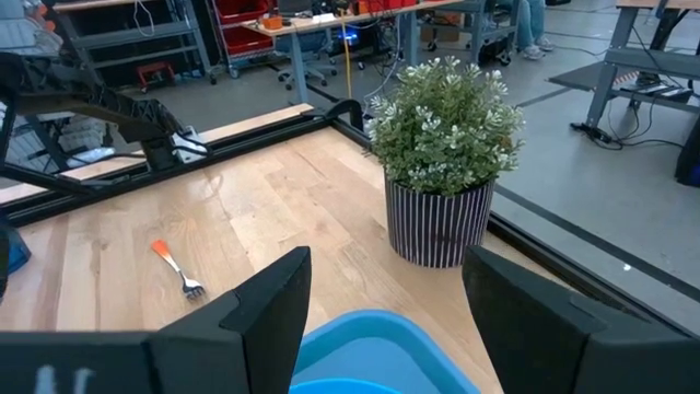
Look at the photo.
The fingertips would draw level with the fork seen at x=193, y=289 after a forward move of 26.8 cm.
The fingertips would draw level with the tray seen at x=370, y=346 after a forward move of 18.3 cm.
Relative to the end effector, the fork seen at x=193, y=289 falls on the left.
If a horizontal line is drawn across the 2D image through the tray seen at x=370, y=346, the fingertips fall above it.
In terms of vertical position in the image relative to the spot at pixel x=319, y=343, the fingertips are further up.
